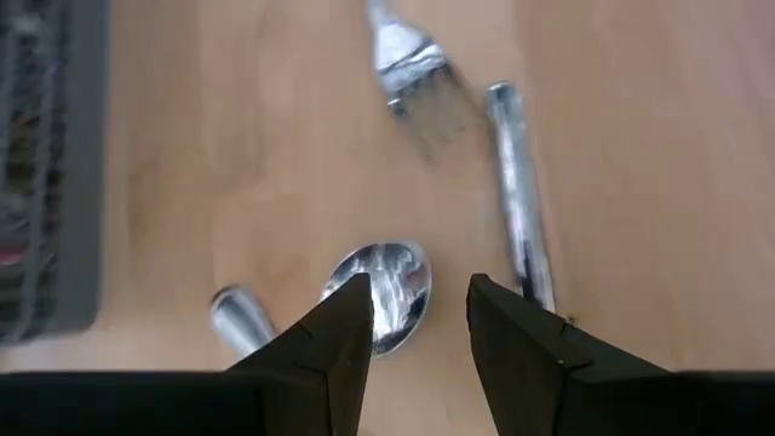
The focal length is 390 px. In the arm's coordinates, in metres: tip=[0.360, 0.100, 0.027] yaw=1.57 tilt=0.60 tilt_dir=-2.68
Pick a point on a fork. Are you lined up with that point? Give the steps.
Fork: at (418, 73)
Going straight down, the gripper lands at: (447, 290)
Gap right in the picture ≈ -0.008 m
Gap up in the picture ≈ 0.086 m
Picture right, in the arm's axes = (cos(yaw), sin(yaw)) = (cos(1.57), sin(1.57)) = (0.001, 1.000)
Picture up, in the arm's axes = (-sin(yaw), cos(yaw)) = (-1.000, 0.001)
Move = gap right × picture right + gap up × picture up = -0.008 × (0.001, 1.000) + 0.086 × (-1.000, 0.001) = (-0.086, -0.008) m
Goal = tip + move = (0.360, 0.100) + (-0.086, -0.008) = (0.274, 0.092) m
Distance to move = √((-0.086)² + (-0.008)²) = 0.086 m
Lined up (within 0.02 m)? 0.086 ≥ 0.02, so no
